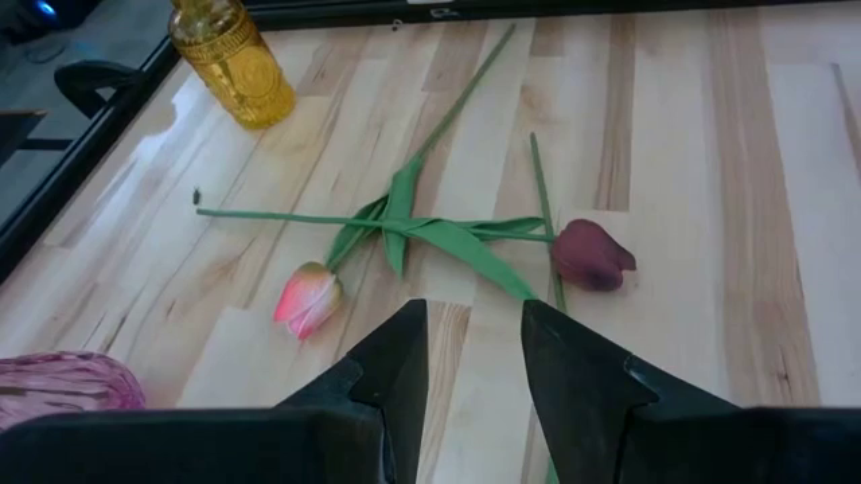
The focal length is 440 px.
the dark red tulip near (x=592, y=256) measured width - 2 inches
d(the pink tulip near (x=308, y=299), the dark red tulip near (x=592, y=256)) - 7 inches
